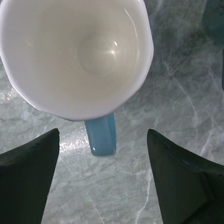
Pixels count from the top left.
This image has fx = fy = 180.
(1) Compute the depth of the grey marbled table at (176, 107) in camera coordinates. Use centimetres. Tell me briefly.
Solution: The grey marbled table at (176, 107) has a depth from the camera of 21.3cm.
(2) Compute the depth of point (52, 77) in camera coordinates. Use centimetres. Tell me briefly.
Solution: Point (52, 77) has a depth from the camera of 11.5cm.
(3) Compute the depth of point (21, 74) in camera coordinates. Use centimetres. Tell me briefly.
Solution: Point (21, 74) has a depth from the camera of 10.2cm.
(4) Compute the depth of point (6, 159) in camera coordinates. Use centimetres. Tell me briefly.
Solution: Point (6, 159) has a depth from the camera of 8.4cm.
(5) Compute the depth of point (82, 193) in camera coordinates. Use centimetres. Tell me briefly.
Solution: Point (82, 193) has a depth from the camera of 24.9cm.
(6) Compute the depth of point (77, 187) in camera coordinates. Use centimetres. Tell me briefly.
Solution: Point (77, 187) has a depth from the camera of 24.8cm.
